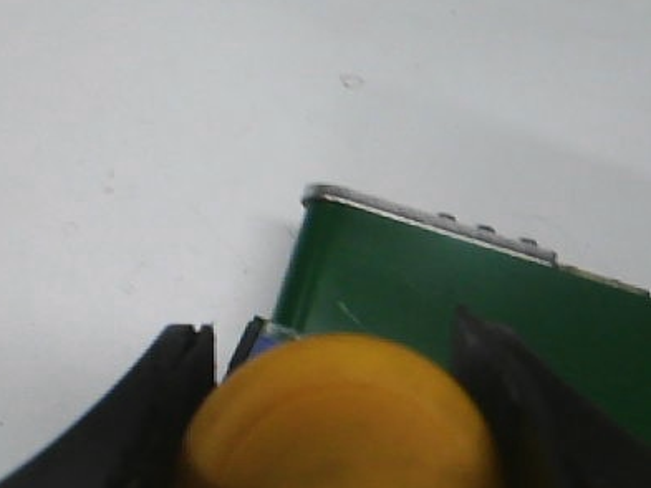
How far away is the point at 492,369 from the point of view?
0.365 feet

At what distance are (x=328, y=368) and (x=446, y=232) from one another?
158mm

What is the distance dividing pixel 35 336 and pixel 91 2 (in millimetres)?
135

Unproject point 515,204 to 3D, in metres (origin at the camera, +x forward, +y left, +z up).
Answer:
(0.331, -0.078, 0.016)

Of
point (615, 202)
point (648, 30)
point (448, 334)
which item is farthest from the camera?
point (648, 30)

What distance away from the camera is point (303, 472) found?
3.62 inches

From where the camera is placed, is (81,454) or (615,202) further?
(615,202)

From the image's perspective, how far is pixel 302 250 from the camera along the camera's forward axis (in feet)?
0.813

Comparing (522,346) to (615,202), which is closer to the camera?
(522,346)

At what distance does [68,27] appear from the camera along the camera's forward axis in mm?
321

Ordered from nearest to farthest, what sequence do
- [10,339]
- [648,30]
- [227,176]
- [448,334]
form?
1. [448,334]
2. [10,339]
3. [227,176]
4. [648,30]

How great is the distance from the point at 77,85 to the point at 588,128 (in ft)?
0.695

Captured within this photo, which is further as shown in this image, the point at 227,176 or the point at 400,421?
the point at 227,176

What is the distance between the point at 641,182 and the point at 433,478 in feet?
0.923

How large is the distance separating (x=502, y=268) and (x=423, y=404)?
161mm

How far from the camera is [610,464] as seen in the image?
0.084 m

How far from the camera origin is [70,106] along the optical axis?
0.314m

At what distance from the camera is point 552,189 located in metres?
0.335

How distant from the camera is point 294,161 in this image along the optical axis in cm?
32.2

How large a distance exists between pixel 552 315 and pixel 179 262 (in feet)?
0.448

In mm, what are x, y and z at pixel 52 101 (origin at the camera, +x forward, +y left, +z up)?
(313, 106, 55)

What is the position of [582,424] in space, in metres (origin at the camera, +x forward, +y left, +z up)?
(0.093, -0.029, -0.020)

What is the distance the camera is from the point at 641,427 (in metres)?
0.248
